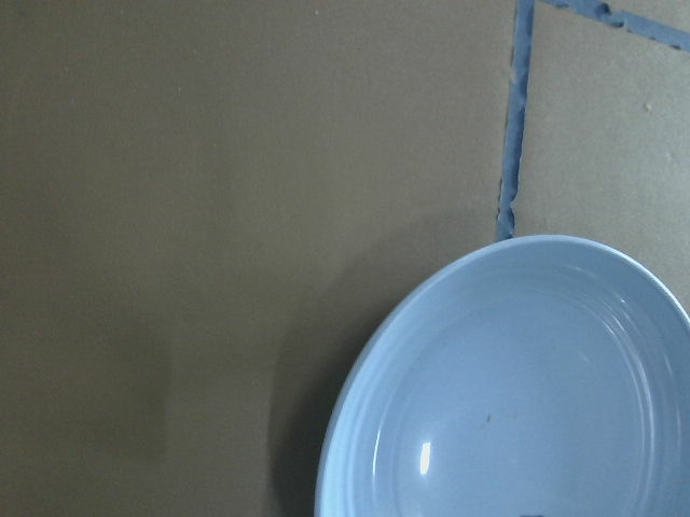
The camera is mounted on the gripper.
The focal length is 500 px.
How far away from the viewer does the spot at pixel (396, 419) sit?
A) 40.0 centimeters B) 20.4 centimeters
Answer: B)
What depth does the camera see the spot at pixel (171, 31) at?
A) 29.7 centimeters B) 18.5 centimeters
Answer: B)
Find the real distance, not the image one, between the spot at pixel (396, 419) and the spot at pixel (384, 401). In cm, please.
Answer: 1.2 centimeters
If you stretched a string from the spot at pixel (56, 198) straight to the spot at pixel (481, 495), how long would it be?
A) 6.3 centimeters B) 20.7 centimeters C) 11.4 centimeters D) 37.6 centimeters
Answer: B)
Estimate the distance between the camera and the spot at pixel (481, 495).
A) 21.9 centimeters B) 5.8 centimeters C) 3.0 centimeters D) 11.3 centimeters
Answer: A)
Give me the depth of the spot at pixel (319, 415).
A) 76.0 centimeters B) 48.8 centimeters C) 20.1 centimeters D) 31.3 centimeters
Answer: C)
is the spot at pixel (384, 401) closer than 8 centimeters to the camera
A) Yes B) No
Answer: B)
